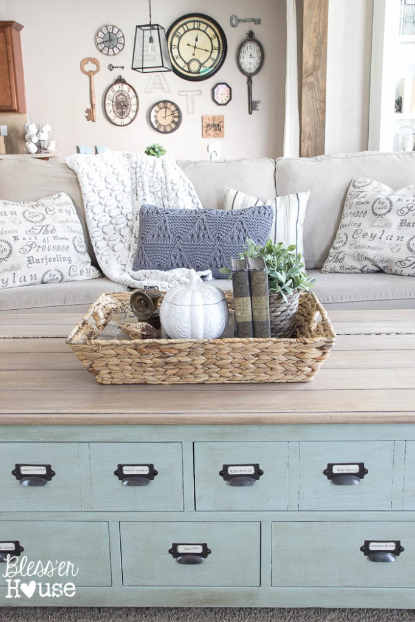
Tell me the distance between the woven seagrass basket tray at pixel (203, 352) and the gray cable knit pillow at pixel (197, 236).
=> 0.98 m
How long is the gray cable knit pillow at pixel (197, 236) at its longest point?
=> 0.46 m
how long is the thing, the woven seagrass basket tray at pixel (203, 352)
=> 0.59 m
